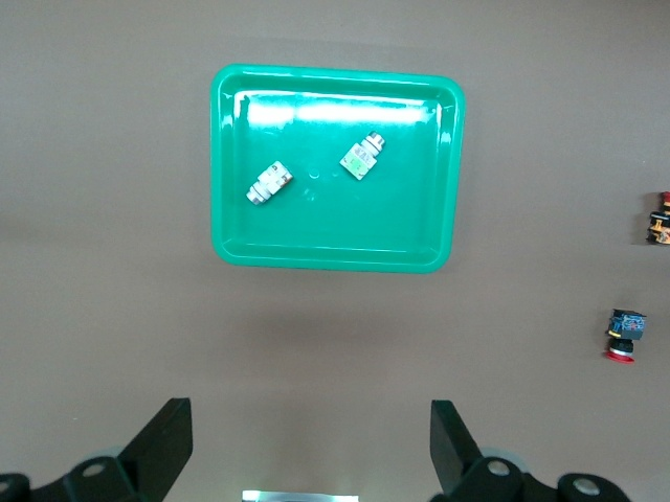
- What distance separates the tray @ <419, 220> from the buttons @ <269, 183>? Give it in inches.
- Looks like 9 inches.
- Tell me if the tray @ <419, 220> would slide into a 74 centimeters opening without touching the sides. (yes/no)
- yes
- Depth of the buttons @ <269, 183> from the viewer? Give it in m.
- 0.54 meters.
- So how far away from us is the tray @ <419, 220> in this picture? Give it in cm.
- Depth: 59 centimeters.
